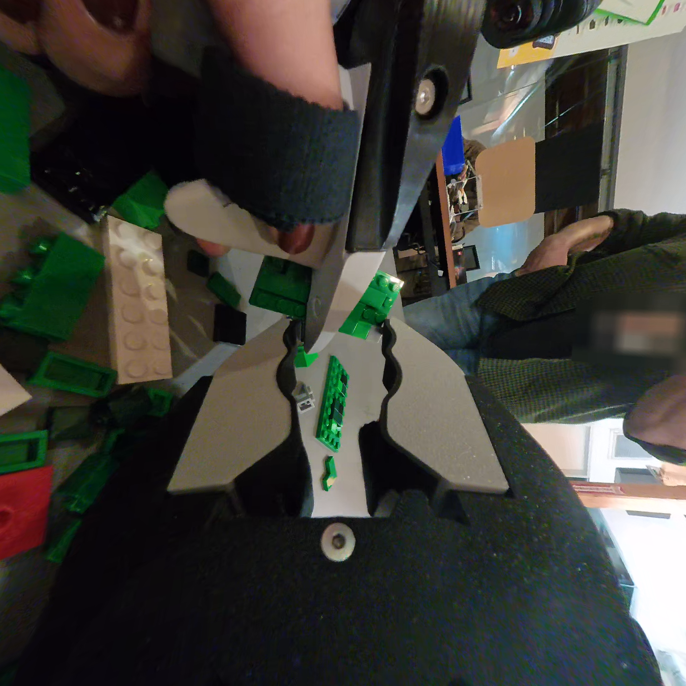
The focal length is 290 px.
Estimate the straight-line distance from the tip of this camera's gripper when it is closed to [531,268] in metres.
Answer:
0.635

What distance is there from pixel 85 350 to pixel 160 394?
2.3 cm

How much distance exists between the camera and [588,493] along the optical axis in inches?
113.12

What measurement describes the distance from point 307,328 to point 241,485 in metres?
0.068

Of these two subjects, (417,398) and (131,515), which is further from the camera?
(417,398)

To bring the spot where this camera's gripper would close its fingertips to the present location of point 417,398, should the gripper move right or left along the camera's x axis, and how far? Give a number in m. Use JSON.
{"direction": "right", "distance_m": 0.023}

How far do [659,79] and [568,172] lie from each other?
2.660 metres

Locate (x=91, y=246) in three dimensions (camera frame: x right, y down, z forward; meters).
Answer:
(-0.070, -0.027, 0.080)

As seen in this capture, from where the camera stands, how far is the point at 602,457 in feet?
13.159

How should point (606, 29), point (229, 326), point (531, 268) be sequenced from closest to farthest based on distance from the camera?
1. point (229, 326)
2. point (606, 29)
3. point (531, 268)

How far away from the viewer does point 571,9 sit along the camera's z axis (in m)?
0.098

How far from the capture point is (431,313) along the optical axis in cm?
84.7

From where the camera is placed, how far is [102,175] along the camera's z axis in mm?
80

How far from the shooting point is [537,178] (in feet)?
4.167

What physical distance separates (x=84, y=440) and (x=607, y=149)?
4.245 meters

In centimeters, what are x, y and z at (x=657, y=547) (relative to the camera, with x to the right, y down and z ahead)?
(363.7, 236.1, 332.7)

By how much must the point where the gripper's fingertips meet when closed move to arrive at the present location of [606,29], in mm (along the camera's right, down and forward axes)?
(240, -275, 117)

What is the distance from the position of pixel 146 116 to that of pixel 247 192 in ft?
0.211

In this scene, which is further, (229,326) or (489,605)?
(229,326)

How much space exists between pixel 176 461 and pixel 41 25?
9.0 centimetres

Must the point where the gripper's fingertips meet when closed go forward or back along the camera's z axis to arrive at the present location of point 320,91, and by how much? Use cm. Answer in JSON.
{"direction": "back", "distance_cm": 8.8}

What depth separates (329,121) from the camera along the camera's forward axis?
0.186ft

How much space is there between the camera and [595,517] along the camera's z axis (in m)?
3.947

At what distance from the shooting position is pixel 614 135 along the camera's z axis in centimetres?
270.1

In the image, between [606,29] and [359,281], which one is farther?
[606,29]

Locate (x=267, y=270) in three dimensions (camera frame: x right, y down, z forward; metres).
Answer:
(-0.028, -0.027, 0.106)

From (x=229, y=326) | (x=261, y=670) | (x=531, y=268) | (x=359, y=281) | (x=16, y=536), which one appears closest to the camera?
(x=261, y=670)
